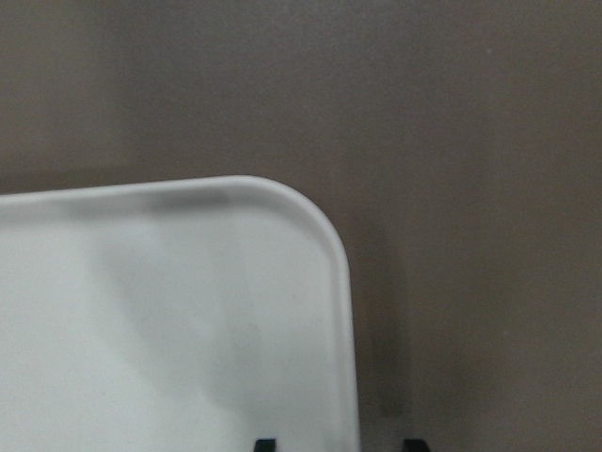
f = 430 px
depth reading for pixel (280, 65) ... 143 millimetres.
distance pixel (345, 326) to pixel (95, 119) ... 112 millimetres.
pixel (76, 156) distance from viewpoint ... 152 millimetres.
pixel (349, 80) distance to camera ... 143 millimetres.
pixel (120, 209) distance to camera ... 151 millimetres.
pixel (95, 119) distance to camera ... 149 millimetres.
